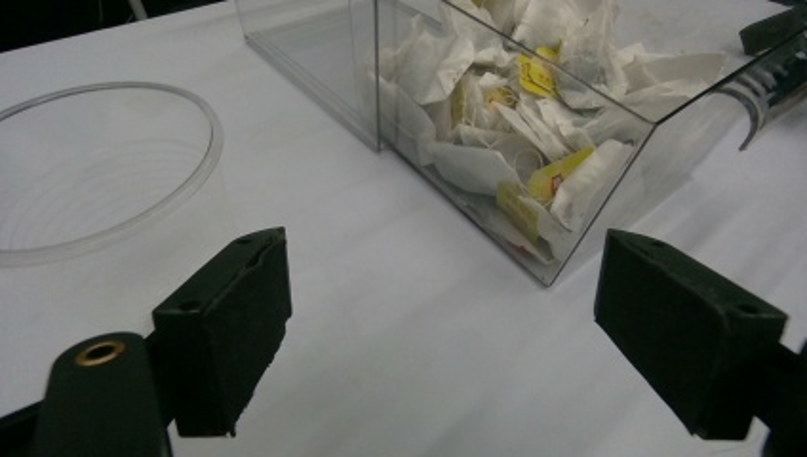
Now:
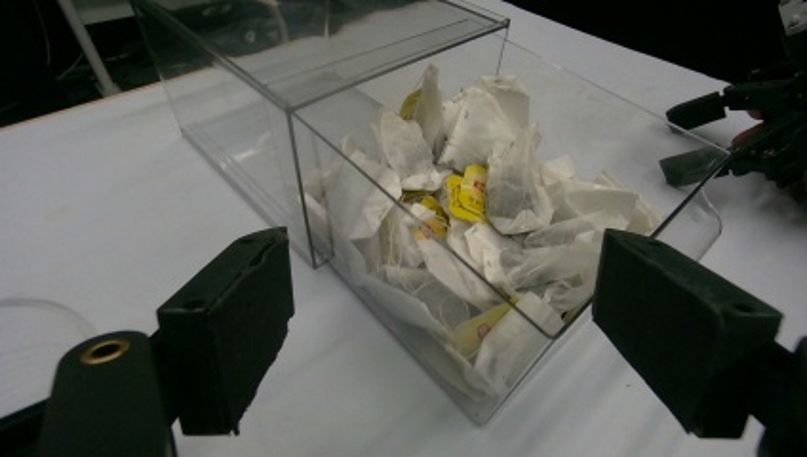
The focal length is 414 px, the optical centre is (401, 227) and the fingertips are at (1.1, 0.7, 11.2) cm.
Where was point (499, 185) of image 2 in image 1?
[573, 58]
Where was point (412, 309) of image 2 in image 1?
[485, 164]
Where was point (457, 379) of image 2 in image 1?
[524, 240]
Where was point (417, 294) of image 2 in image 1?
[492, 148]
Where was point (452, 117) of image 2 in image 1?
[522, 2]
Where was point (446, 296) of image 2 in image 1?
[520, 151]
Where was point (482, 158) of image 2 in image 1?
[553, 41]
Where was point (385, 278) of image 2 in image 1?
[457, 140]
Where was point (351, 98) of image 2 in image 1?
out of view
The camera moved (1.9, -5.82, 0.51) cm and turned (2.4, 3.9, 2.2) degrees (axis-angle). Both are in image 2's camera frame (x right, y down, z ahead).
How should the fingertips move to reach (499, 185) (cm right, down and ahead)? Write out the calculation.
Match in image 1: (573, 58)
Lens distortion: small
Corrected for the turn = (573, 58) rotated by (-2.4, -3.9, -2.2) degrees = (532, 76)
Parallax in y = 76 − 185 = -109 px
Pixels from centre = 76 − 227 = -151 px
Depth = (focal length × move down − pixels from centre × move ahead) ÷ parallax = (414 × (-5.82) − (-151) × 0.51) ÷ (-109) = (-2409.48 − (-77.01)) ÷ (-109) = -2332.47 ÷ (-109) = 21.4 cm
Right of the camera = (x − centre x) × depth ÷ focal length = (499 − 401) × 21.4 ÷ 414 = 5.1 cm
Down from the camera = (y − centre y) × depth ÷ focal length = (185 − 227) × 21.4 ÷ 414 = -2.2 cm
From the fingertips = (right, down, depth) − fingertips = (5.1, -2.2, 21.4) − (1.1, 0.7, 11.2) = (4.0, -2.9, 10.2) cm
Between the fingers? no
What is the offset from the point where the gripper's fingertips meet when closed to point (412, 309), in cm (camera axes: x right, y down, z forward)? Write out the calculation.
Match in image 1: (485, 164)
Lens distortion: small
Corrected for the turn = (485, 164) rotated by (-2.4, -3.9, -2.2) degrees = (454, 180)
Parallax in y = 180 − 309 = -129 px
Pixels from centre = 180 − 227 = -47 px
Depth = (focal length × move down − pixels from centre × move ahead) ÷ parallax = (414 × (-5.82) − (-47) × 0.51) ÷ (-129) = (-2409.48 − (-23.97)) ÷ (-129) = -2385.51 ÷ (-129) = 18.5 cm
Right of the camera = (x − centre x) × depth ÷ focal length = (412 − 401) × 18.5 ÷ 414 = 0.5 cm
Down from the camera = (y − centre y) × depth ÷ focal length = (309 − 227) × 18.5 ÷ 414 = 3.7 cm
From the fingertips = (right, down, depth) − fingertips = (0.5, 3.7, 18.5) − (1.1, 0.7, 11.2) = (-0.6, 3.0, 7.3) cm
Between the fingers? no
